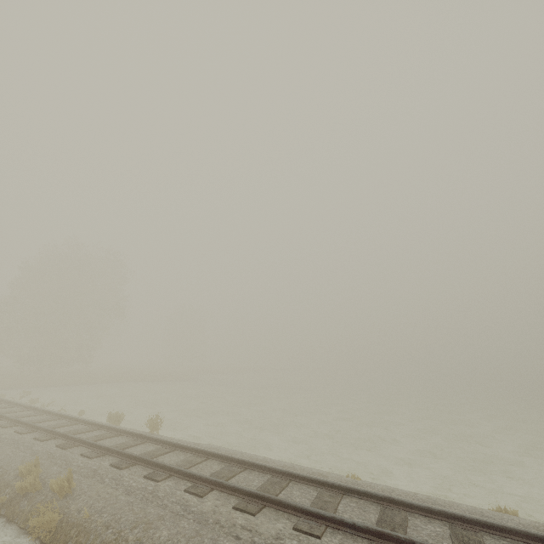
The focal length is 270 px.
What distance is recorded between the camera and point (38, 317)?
28703mm

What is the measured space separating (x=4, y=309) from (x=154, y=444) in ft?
111

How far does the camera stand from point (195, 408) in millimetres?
22438

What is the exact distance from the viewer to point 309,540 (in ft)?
16.6

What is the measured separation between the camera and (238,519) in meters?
5.62

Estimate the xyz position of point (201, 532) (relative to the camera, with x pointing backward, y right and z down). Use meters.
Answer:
(-5.36, -1.38, 5.14)

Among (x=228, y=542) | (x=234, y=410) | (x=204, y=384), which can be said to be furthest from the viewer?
(x=204, y=384)

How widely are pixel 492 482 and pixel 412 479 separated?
3.42m

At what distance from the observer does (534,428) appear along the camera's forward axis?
21250 millimetres

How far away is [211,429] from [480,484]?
1359cm

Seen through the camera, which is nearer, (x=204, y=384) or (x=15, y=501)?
(x=15, y=501)

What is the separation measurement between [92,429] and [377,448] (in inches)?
553

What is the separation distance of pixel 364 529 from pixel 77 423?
12.1 meters

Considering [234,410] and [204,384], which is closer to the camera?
[234,410]

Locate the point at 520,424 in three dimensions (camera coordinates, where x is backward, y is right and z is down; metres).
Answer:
(-22.55, 20.61, 12.65)

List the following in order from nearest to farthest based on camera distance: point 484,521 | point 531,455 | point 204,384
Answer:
1. point 484,521
2. point 531,455
3. point 204,384

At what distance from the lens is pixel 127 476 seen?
23.7 ft

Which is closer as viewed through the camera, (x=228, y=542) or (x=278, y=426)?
(x=228, y=542)

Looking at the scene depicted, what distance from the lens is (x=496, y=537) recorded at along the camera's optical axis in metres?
5.46

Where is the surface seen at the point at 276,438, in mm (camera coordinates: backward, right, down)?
(-15812, 272, 9660)

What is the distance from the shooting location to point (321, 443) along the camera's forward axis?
15.3 m
